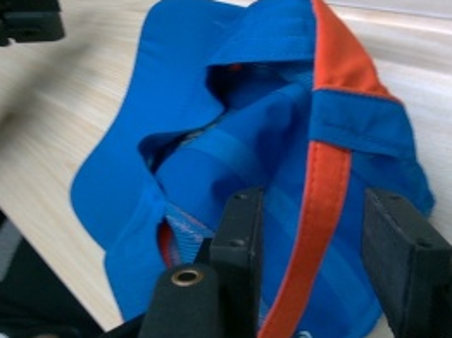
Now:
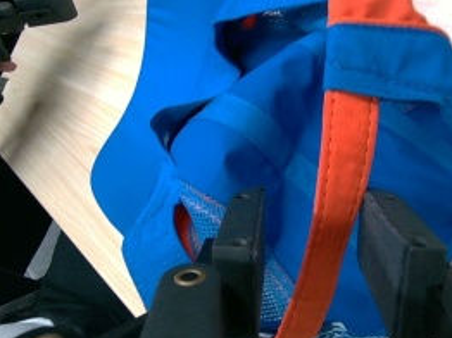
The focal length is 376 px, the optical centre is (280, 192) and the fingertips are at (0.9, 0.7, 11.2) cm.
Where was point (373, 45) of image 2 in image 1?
[348, 108]
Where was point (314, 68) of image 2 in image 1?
[293, 114]
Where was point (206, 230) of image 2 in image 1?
[188, 248]
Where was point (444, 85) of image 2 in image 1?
[400, 143]
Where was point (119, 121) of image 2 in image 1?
[101, 140]
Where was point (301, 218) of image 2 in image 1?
[274, 242]
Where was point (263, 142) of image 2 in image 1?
[245, 173]
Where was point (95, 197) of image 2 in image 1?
[75, 212]
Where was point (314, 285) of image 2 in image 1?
[292, 297]
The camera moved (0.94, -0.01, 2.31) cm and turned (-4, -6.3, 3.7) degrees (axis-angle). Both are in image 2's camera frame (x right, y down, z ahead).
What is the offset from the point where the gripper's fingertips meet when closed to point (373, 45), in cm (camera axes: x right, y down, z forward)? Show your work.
Same point in image 1: (348, 108)
Lens distortion: small
Without the rotation = (348, 108) rotated by (4, 6.3, -3.7) degrees = (387, 72)
Parallax in y = 72 - 45 = 27 px
Pixels from centre = 72 - 192 = -120 px
Depth = (focal length × move down - pixels from centre × move ahead) / parallax = (376 × (-0.01) - (-120) × 2.31) / 27 = (-3.76 - (-277.2)) / 27 = 273.44 / 27 = 10.1 cm
Right of the camera = (x - centre x) × depth / focal length = (373 - 280) × 10.1 / 376 = 2.5 cm
Down from the camera = (y - centre y) × depth / focal length = (45 - 192) × 10.1 / 376 = -3.9 cm
From the fingertips = (right, down, depth) - fingertips = (2.5, -3.9, 10.1) - (0.9, 0.7, 11.2) = (1.6, -4.6, -1.1) cm
Between the fingers? no
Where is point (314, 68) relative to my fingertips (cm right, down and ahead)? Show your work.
Same point in image 1: (293, 114)
Lens distortion: small
Without the rotation = (293, 114) rotated by (4, 6.3, -3.7) degrees = (329, 83)
Parallax in x = 329 - 314 = 15 px
Pixels from centre = 329 - 280 = 49 px
Depth = (focal length × move right - pixels from centre × move ahead) / parallax = (376 × 0.94 - 49 × 2.31) / 15 = (353.44 - 113.19) / 15 = 240.25 / 15 = 16.0 cm
Right of the camera = (x - centre x) × depth / focal length = (314 - 280) × 16.0 / 376 = 1.4 cm
Down from the camera = (y - centre y) × depth / focal length = (68 - 192) × 16.0 / 376 = -5.3 cm
From the fingertips = (right, down, depth) - fingertips = (1.4, -5.3, 16.0) - (0.9, 0.7, 11.2) = (0.5, -6.0, 4.8) cm
Between the fingers? no
